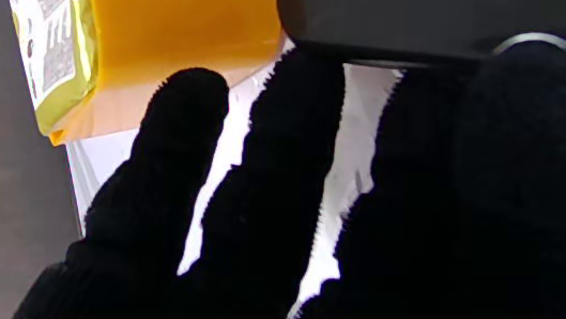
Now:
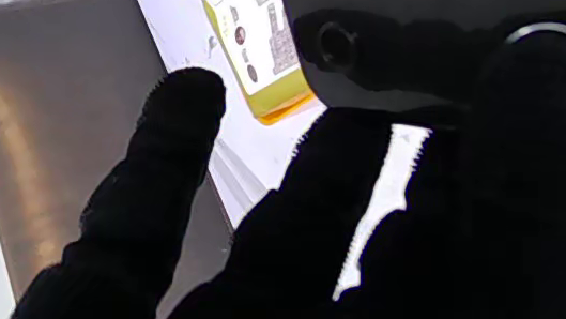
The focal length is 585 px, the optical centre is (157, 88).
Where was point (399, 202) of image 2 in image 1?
hidden
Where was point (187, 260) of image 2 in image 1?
[28, 253]
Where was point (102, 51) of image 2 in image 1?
out of view
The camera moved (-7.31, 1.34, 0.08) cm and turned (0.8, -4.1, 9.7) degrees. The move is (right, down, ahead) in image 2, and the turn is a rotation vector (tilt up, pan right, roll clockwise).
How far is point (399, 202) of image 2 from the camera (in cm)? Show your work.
Match in image 1: hidden, so can't triangulate
Depth by eye ~ 27.2 cm
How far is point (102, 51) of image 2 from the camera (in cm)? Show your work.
Match in image 1: out of view, so can't triangulate
Depth by eye ~ 54.8 cm
